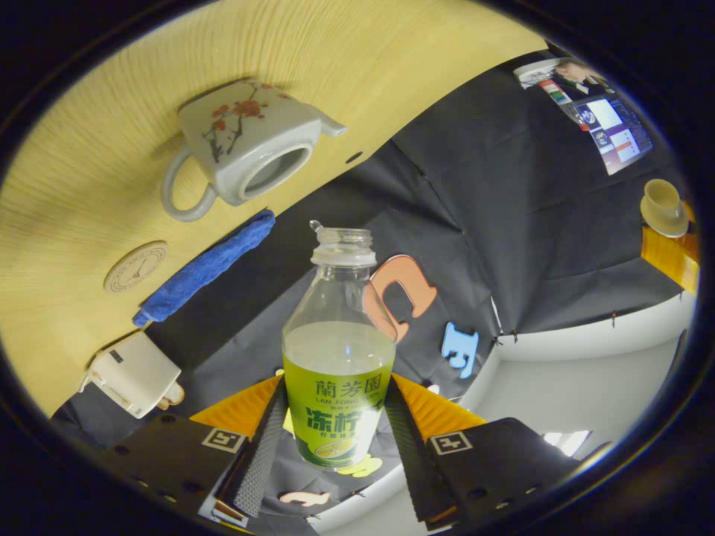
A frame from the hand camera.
Query: I need the actual distance from the spot at 211,145 to the teapot @ 243,149, not the on-screen one.
[A] 1.7 cm [B] 3.5 cm
Result: [A]
Query: Could you check which is nearer to the camera, the bottle @ 339,335 or the teapot @ 243,149?
[A] the teapot [B] the bottle
Result: [A]
Query: How much distance lies between the bottle @ 339,335 and the spot at 465,155, point to point?
[A] 45.1 cm [B] 90.3 cm
Result: [B]
